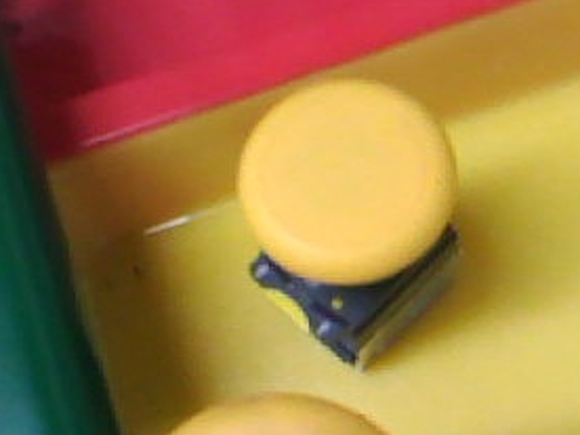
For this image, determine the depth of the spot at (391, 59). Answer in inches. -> I'd estimate 9.6 in.
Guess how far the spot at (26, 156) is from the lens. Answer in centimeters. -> I'd estimate 20.3 cm.
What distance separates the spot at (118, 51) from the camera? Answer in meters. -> Somewhere near 0.280 m.
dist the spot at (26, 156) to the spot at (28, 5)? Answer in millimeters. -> Estimated: 98 mm.
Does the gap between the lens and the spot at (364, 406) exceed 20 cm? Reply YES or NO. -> YES
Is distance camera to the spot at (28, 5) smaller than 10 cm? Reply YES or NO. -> NO
